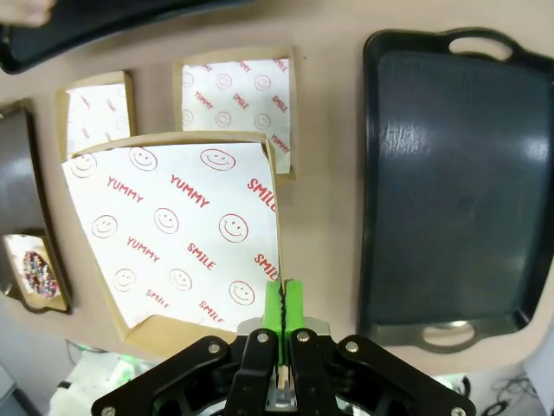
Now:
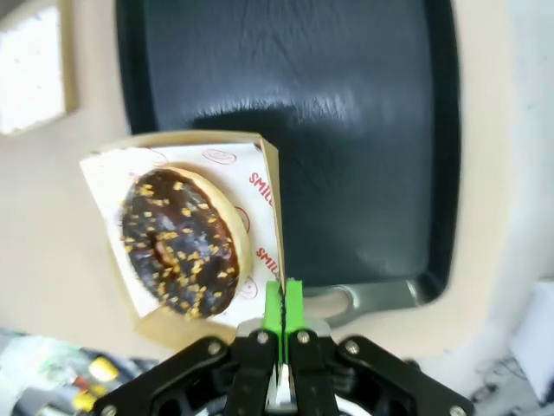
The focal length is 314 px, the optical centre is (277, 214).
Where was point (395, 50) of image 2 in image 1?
[533, 170]
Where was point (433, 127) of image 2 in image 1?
[542, 220]
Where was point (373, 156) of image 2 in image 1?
[509, 238]
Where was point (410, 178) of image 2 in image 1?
[524, 252]
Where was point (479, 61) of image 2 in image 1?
out of view
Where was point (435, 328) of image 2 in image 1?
[513, 347]
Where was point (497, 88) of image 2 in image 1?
out of view
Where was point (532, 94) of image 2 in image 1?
out of view
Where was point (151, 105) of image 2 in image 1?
[377, 187]
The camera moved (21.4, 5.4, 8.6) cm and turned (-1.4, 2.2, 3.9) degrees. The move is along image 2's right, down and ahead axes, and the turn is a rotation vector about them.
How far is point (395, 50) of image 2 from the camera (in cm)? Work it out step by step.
Same point in image 1: (533, 170)
Lens distortion: too large to triangulate
Depth by eye ≈ 23.0 cm
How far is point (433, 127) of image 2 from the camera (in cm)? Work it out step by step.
Same point in image 1: (542, 220)
Lens distortion: too large to triangulate
Depth by eye ≈ 25.0 cm
